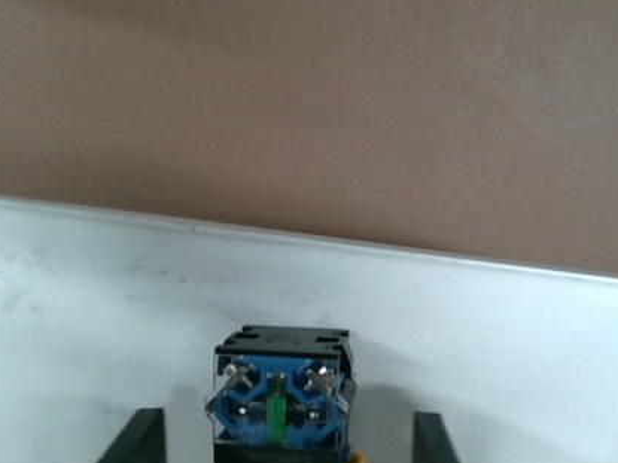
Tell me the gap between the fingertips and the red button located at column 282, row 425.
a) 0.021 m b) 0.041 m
a
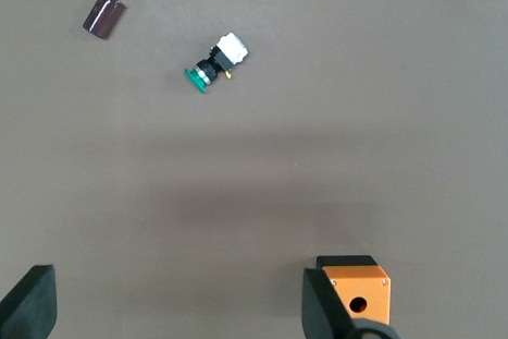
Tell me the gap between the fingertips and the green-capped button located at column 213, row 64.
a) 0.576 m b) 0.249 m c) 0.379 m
c
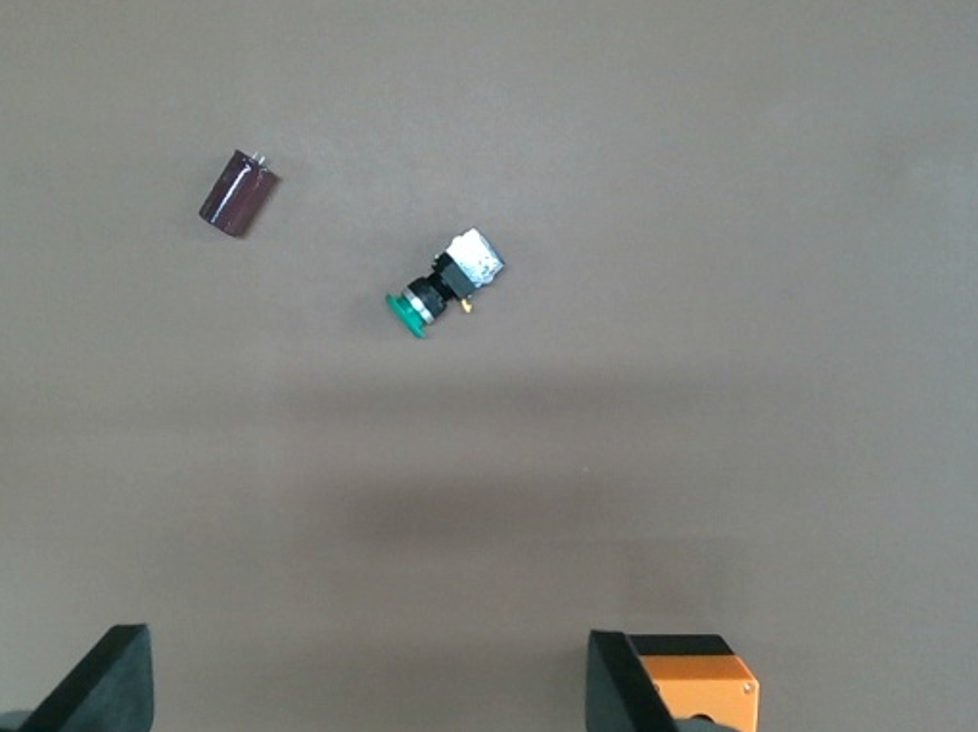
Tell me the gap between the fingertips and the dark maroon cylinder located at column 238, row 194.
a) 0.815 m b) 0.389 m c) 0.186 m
b
